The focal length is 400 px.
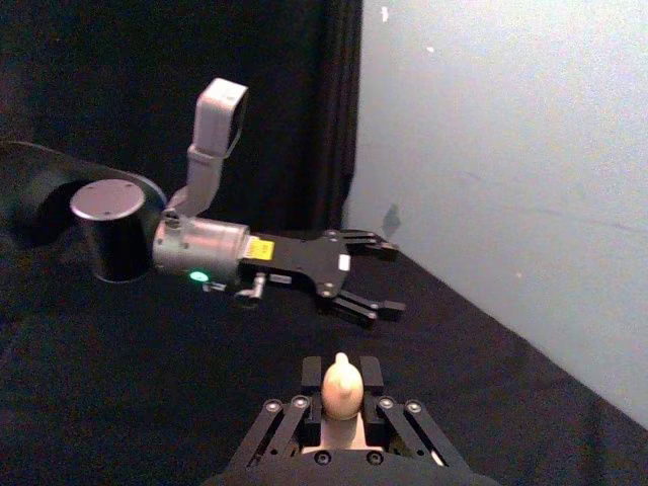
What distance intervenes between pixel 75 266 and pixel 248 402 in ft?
1.38

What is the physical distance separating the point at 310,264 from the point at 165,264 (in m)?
0.13

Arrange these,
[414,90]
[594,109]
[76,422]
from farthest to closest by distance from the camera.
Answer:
[414,90] → [594,109] → [76,422]

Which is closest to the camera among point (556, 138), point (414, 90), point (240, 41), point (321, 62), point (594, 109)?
point (594, 109)

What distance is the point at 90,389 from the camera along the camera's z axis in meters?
0.38

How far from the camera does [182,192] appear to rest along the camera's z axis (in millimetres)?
333

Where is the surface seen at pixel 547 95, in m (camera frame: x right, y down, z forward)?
(0.272, -0.178, 0.477)

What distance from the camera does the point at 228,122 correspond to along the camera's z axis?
0.26m

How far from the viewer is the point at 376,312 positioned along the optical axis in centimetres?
33.5

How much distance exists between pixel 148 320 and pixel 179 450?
8.42 inches

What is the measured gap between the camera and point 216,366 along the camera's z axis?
0.43 meters

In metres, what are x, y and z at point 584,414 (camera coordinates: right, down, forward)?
(0.261, 0.170, 0.392)

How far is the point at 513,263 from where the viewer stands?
53.8cm

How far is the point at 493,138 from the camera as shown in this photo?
1.837 feet

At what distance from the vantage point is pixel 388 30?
802 millimetres

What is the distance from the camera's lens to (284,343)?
1.570ft

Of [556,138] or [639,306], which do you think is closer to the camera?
[639,306]

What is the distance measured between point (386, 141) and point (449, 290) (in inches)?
14.11

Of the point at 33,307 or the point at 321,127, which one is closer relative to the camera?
the point at 33,307

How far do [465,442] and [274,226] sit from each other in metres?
0.74

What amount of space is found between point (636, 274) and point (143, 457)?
483 millimetres

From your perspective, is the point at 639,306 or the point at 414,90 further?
the point at 414,90

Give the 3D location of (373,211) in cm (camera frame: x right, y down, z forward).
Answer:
(11.7, -7.3, 90.8)
